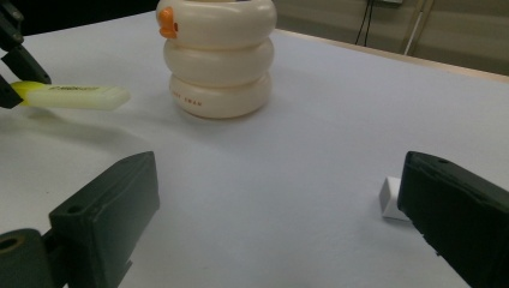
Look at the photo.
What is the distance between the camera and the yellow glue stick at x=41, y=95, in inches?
8.0 inches
